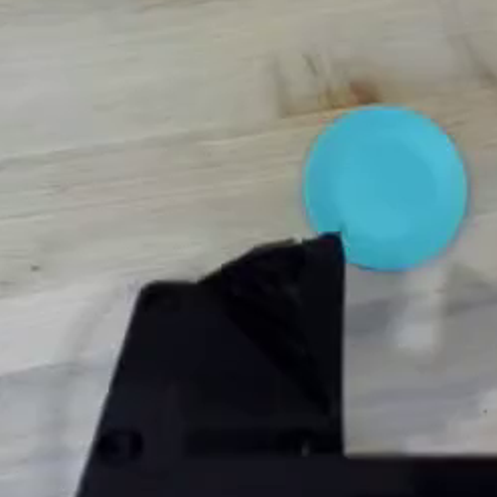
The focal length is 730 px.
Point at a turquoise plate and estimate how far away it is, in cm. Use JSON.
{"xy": [387, 190], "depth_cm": 51.2}
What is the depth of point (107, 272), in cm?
48.7
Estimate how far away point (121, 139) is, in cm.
50.0
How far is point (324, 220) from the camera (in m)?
0.503
